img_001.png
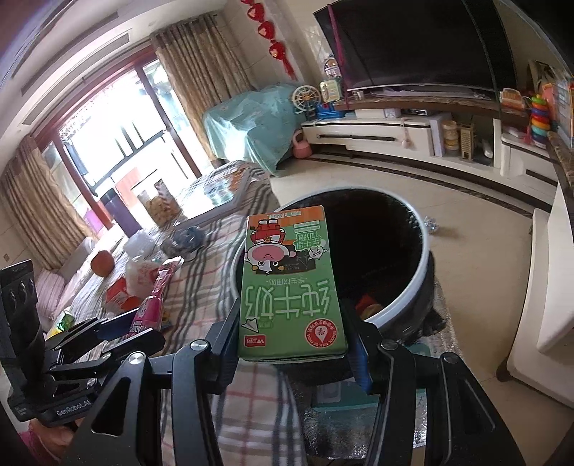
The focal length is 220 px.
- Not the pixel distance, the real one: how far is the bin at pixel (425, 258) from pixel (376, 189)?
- 0.116m
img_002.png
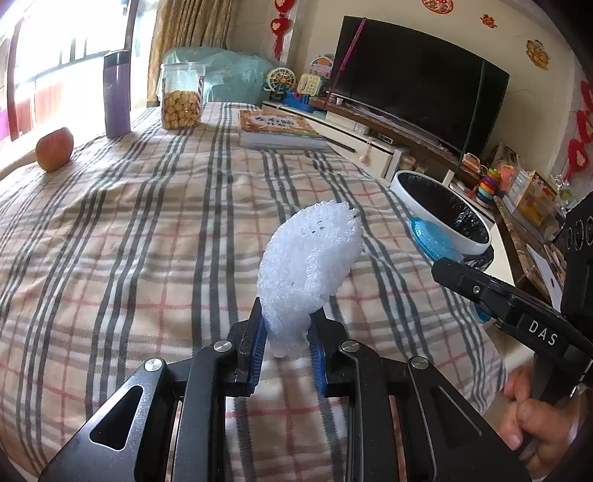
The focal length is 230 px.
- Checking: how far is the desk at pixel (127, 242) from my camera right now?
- 0.172m
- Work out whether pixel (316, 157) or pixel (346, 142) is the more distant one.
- pixel (346, 142)
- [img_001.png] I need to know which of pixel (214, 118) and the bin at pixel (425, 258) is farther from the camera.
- pixel (214, 118)
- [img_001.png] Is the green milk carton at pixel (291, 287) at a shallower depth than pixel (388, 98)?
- yes
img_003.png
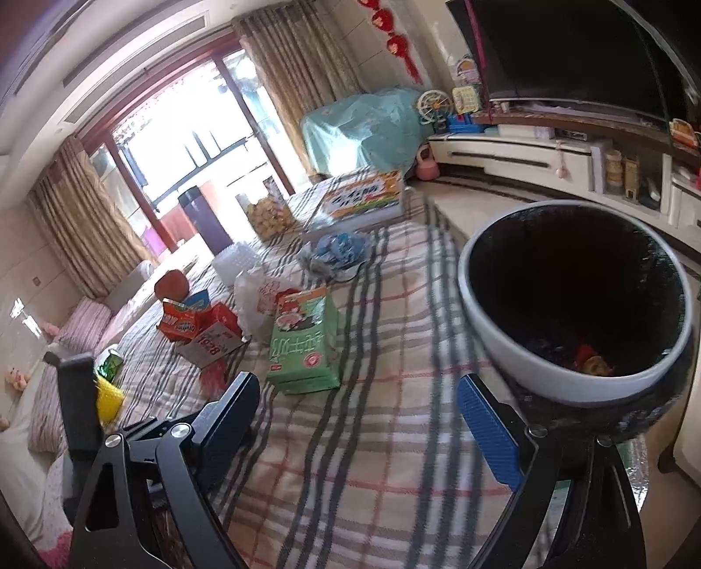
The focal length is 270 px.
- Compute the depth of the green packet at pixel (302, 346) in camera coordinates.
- 0.197m
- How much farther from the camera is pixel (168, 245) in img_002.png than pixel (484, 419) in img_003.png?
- 0.099m
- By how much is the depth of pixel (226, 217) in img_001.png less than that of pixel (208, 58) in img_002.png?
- 1.107m
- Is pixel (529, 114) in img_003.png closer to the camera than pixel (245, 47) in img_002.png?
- yes
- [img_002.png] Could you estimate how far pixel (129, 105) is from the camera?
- 0.335m
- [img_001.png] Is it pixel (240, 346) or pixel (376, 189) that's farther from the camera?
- pixel (376, 189)
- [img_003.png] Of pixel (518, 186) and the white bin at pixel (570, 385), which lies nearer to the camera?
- the white bin at pixel (570, 385)
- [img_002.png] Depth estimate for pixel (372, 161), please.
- 1.389m
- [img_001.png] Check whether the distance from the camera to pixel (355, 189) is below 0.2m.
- no
